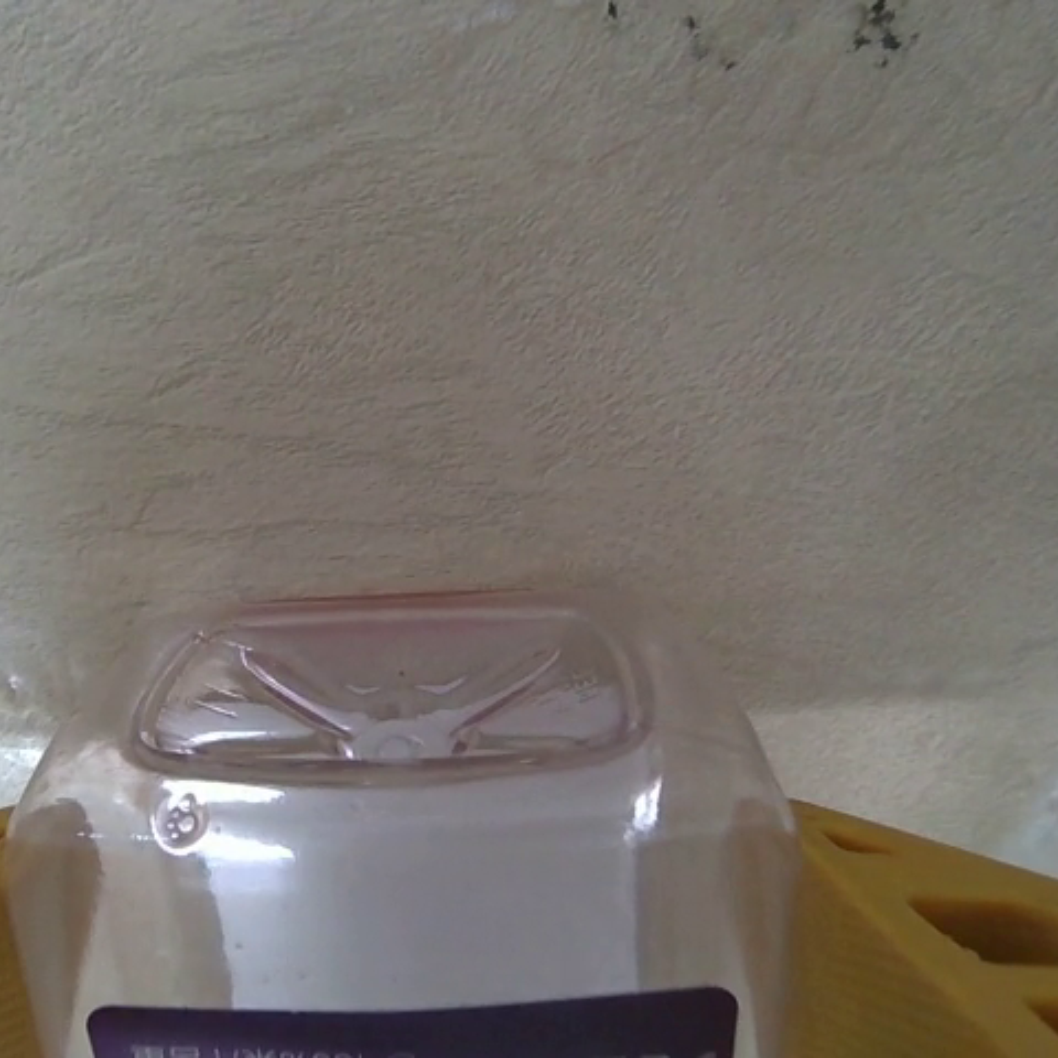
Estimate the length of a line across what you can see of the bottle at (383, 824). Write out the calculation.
True span: about 7.5 cm
Opposite edges: (9, 824), (792, 824)
Span in pixels = 792 - 9 = 783 px
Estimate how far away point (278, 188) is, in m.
0.087
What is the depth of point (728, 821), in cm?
7.7
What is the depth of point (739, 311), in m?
0.092
